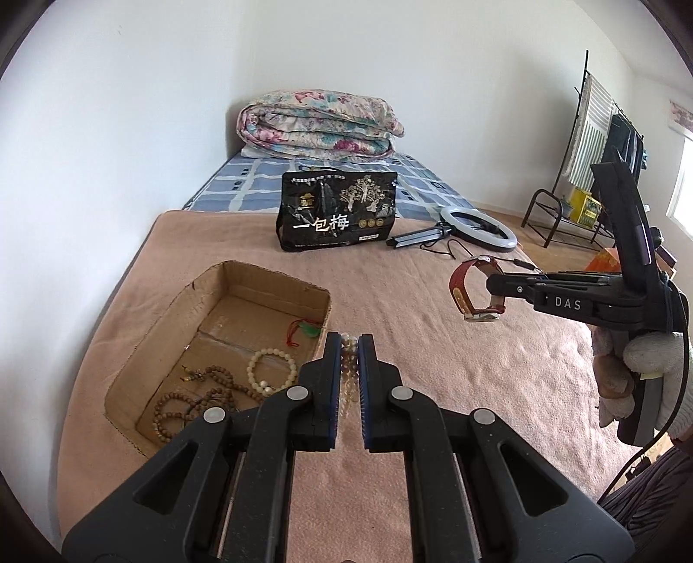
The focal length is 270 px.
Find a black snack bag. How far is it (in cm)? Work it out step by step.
Position in the image: (328, 208)
Edge pixels: (336, 169), (336, 246)
Size in the image = 246 − 169 = 77 px
Physical size ≈ 14.8 cm
Depth = focal length × physical size / size in the image = 270 × 14.8 / 77 = 51.9 cm
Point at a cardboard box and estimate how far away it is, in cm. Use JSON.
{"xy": [239, 309], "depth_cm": 34.6}
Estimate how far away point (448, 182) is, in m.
1.78
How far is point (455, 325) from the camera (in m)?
0.40
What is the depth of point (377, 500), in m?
0.19
